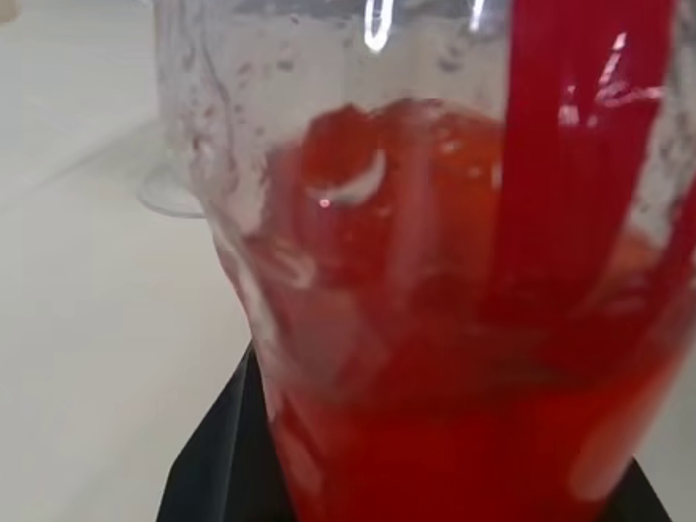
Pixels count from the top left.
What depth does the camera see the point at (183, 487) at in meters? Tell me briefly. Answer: The depth of the point at (183, 487) is 0.062 metres.
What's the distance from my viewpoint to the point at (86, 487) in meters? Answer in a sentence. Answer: As far as I can tell, the point at (86, 487) is 0.166 metres from the camera.
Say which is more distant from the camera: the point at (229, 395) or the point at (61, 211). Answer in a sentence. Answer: Between the point at (229, 395) and the point at (61, 211), the object deeper in the scene is the point at (61, 211).
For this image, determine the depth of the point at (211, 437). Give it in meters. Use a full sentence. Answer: The camera's distance to the point at (211, 437) comes out to 0.067 metres.
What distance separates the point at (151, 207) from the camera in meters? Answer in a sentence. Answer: The image puts the point at (151, 207) at a depth of 0.294 metres.
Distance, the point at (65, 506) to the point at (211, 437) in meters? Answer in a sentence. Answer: The real-world distance between the point at (65, 506) and the point at (211, 437) is approximately 0.121 metres.
